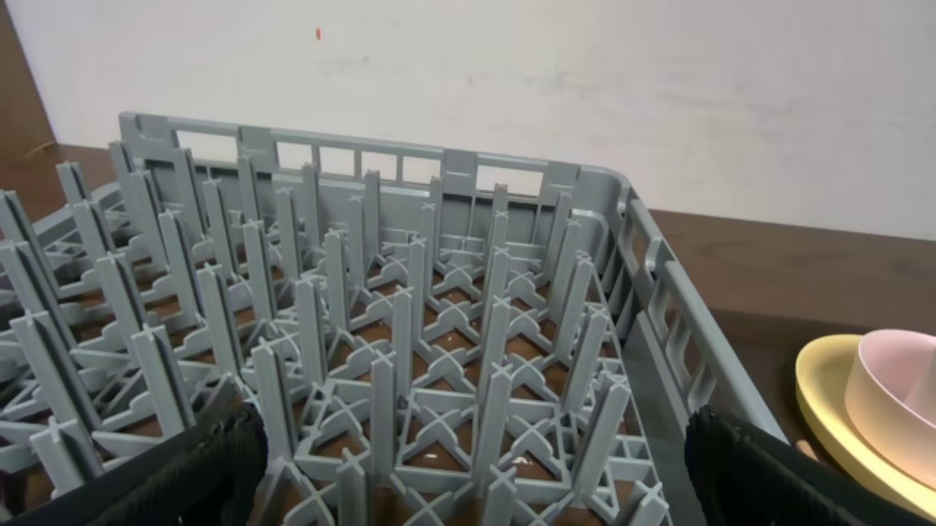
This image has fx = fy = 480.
What's the spacing between the jaw tips and the pink bowl at 879,408?
33.7 centimetres

